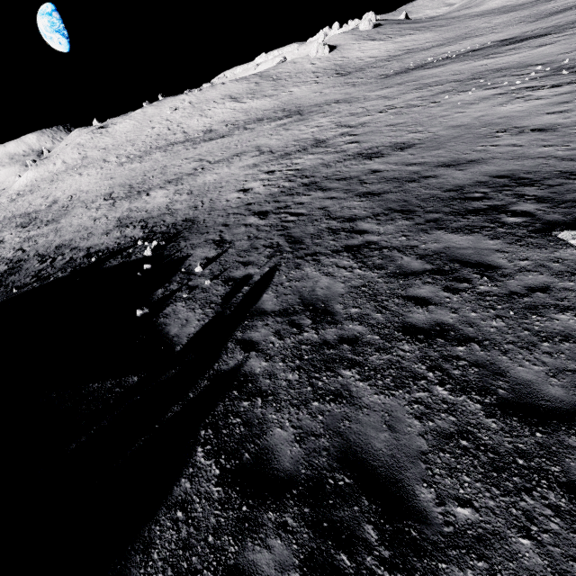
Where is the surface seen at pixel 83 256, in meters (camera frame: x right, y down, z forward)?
(-12.00, -1.87, 16.88)

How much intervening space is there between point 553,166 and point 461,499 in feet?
40.5

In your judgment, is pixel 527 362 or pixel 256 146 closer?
pixel 527 362

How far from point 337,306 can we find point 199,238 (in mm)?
8996

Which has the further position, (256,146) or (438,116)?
(256,146)

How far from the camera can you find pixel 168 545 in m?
3.79

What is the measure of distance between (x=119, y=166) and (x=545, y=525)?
5235 cm

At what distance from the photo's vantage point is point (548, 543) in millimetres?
3061

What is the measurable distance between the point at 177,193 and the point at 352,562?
2554cm

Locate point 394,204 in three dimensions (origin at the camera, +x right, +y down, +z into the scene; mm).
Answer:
(4140, -3232, 11180)

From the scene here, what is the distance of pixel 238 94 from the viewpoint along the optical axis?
53.6 meters

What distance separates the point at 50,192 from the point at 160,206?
36.8m

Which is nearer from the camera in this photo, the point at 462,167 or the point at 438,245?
the point at 438,245

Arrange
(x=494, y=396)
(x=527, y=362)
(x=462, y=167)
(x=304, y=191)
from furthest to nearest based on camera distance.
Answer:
(x=304, y=191)
(x=462, y=167)
(x=527, y=362)
(x=494, y=396)

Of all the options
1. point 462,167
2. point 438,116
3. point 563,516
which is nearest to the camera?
point 563,516

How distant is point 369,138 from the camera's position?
2006 cm

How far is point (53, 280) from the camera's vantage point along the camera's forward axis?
14406mm

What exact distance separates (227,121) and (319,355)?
47163 mm

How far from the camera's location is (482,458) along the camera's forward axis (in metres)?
3.83

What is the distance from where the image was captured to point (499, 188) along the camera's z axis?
33.1 ft

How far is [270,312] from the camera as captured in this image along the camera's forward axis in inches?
298

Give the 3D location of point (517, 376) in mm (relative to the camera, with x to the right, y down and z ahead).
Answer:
(3715, 1432, 4652)

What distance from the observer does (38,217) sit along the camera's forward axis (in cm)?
3581
